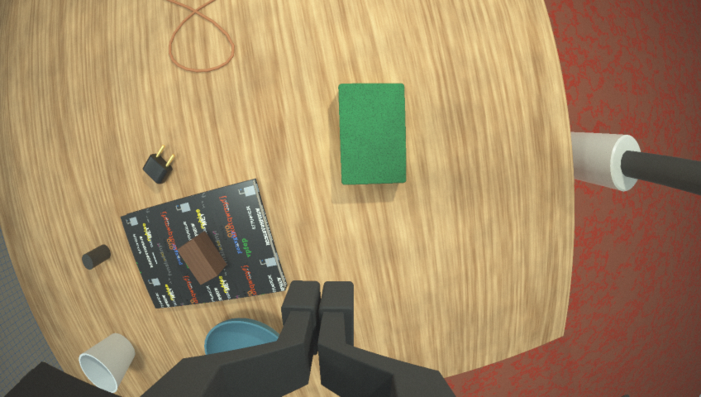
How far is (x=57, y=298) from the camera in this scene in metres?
0.395

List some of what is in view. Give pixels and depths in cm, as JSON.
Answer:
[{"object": "cup", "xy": [112, 357], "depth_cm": 35.1}, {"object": "block", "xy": [202, 257], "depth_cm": 33.0}, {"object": "cylinder", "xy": [96, 256], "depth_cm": 34.5}, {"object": "plug", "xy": [158, 167], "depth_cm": 33.6}, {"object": "sponge", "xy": [372, 133], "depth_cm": 32.5}, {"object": "book", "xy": [228, 232], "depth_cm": 36.0}]

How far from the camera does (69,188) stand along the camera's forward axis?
14.02 inches

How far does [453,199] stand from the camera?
14.86 inches

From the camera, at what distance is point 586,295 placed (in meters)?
1.128

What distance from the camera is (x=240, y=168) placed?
0.362 meters

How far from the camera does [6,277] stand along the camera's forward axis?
13.92 inches

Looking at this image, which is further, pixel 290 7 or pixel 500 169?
pixel 500 169

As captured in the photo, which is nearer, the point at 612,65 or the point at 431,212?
the point at 431,212

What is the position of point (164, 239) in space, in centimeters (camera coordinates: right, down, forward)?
(-24.3, 5.4, 35.9)

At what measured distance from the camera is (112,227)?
14.60 inches

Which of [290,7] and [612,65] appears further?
[612,65]

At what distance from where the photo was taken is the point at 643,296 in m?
1.166

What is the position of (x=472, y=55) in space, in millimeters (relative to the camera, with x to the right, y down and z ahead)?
(151, -177, 342)

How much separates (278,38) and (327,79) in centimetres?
8.0

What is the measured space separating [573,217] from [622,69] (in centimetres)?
116.9

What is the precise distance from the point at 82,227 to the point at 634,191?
1.868 metres

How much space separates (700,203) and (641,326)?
865 mm
